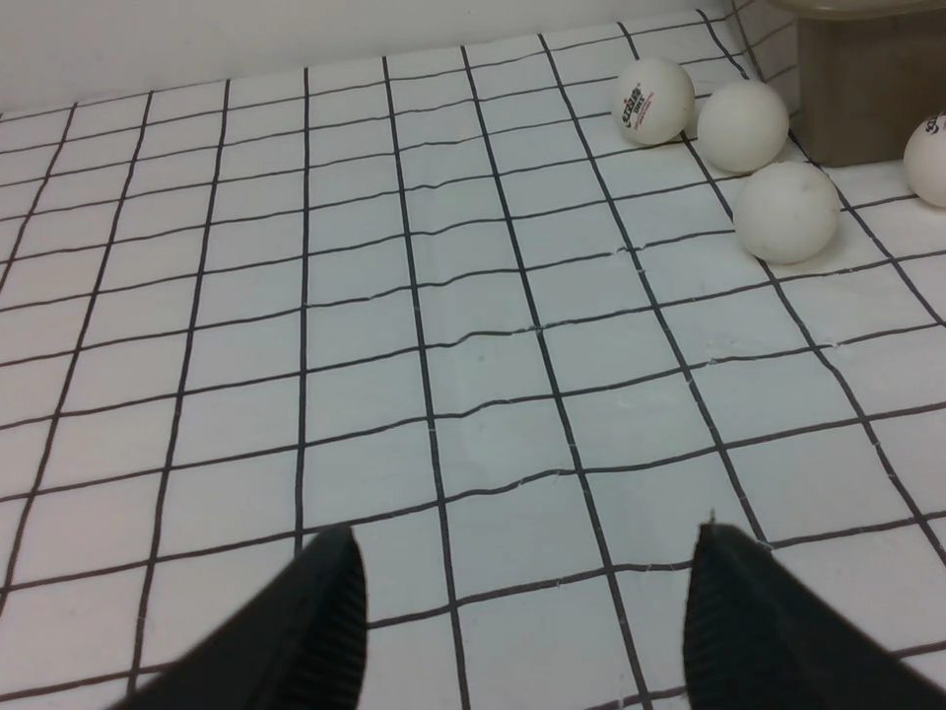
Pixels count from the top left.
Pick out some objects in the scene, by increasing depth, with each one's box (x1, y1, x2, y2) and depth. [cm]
white ball: [734, 162, 840, 264]; 34.2 cm
white ball: [696, 81, 789, 173]; 39.6 cm
white ball: [613, 58, 695, 145]; 41.8 cm

